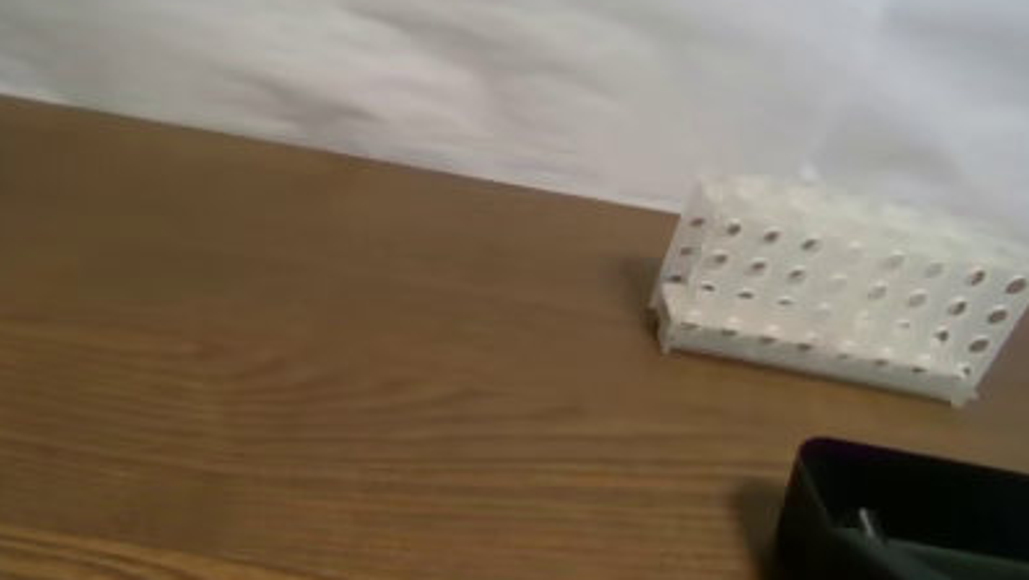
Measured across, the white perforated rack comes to ten centimetres.
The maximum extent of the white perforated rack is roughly nineteen centimetres.
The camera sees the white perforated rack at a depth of forty-six centimetres.
